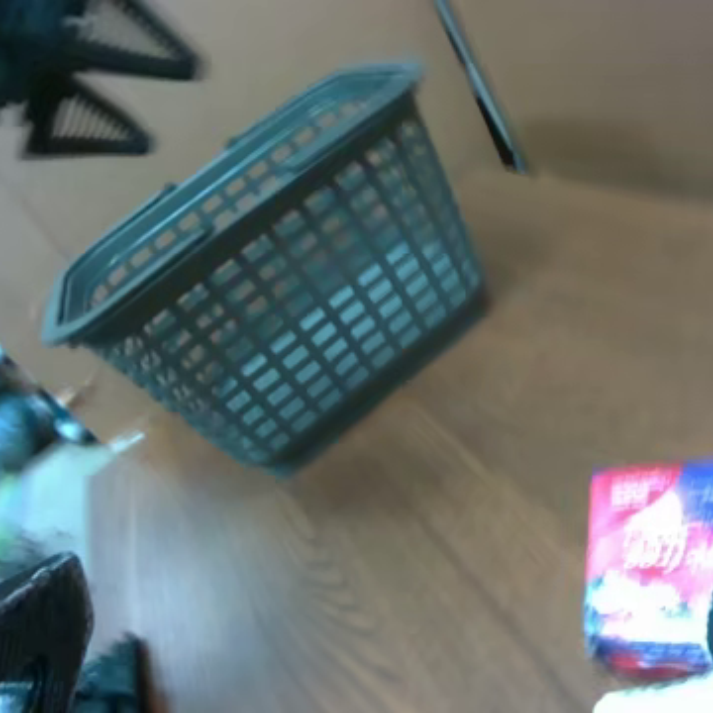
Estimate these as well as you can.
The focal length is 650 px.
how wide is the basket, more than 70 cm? no
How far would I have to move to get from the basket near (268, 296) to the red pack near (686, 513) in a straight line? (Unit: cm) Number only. 39.4
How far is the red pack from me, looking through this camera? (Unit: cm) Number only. 39.3
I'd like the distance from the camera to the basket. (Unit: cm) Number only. 60.2
